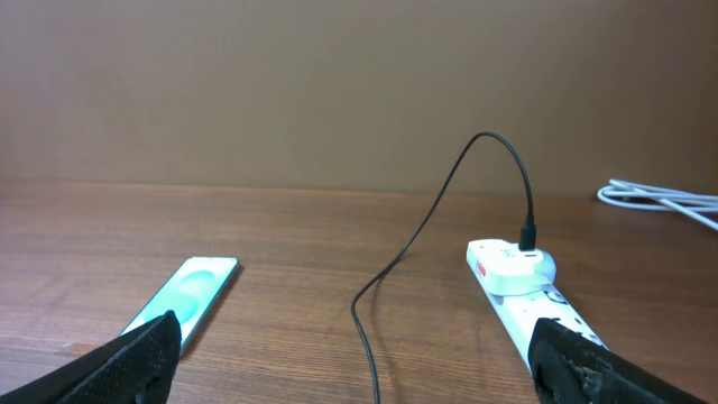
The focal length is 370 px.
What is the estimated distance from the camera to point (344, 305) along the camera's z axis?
380 mm

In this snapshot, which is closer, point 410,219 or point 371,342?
point 371,342

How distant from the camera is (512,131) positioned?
0.582 meters

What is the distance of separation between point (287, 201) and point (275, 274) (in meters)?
0.205

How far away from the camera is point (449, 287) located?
0.403m

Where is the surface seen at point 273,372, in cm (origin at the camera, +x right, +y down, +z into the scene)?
(-7.0, 14.5, 30.7)

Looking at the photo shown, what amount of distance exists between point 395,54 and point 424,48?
0.044m

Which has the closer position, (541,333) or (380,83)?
(541,333)

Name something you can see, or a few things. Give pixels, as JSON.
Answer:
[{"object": "cable", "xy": [399, 257]}]

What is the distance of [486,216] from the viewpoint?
1.819 feet

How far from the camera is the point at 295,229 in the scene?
1.739 ft

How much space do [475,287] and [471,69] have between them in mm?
334

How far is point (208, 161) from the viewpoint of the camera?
0.669 meters

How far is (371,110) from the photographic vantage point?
594mm

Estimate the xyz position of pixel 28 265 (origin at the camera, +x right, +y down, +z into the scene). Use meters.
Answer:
(-0.417, 0.082, 0.460)

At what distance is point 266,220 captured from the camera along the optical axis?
0.558 metres

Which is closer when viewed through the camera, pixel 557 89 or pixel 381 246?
pixel 381 246

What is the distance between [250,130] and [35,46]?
0.391 meters
